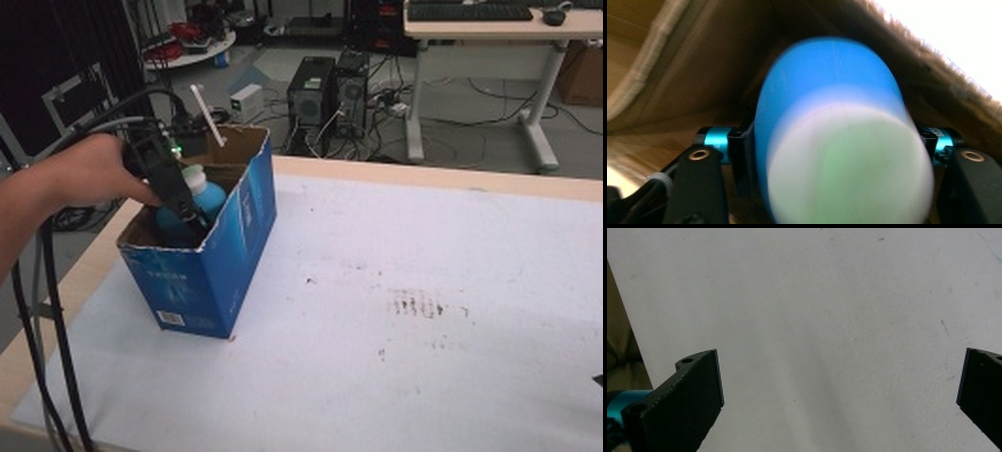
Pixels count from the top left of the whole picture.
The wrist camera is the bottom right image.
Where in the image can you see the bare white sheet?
(828, 291)

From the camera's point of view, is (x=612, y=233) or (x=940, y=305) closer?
(x=940, y=305)

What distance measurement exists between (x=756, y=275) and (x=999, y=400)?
0.598ft

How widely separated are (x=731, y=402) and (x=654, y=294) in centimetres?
11.4

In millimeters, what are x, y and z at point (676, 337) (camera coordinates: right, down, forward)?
(-105, -2, 208)

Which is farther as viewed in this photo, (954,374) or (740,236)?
(740,236)

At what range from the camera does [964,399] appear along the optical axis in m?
0.094

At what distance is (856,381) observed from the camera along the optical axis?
0.631 ft

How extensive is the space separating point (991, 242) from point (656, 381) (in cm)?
29.4

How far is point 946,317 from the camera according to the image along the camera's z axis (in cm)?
19.4

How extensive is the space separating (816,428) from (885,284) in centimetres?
12.6

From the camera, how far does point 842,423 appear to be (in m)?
0.189

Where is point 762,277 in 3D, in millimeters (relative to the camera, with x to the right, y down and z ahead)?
(-35, -51, 209)

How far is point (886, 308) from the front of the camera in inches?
7.79

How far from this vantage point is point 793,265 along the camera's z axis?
20.8cm

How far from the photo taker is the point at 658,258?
8.64 inches

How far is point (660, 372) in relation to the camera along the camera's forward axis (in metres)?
0.204

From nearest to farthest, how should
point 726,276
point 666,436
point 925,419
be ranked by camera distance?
point 666,436 < point 925,419 < point 726,276
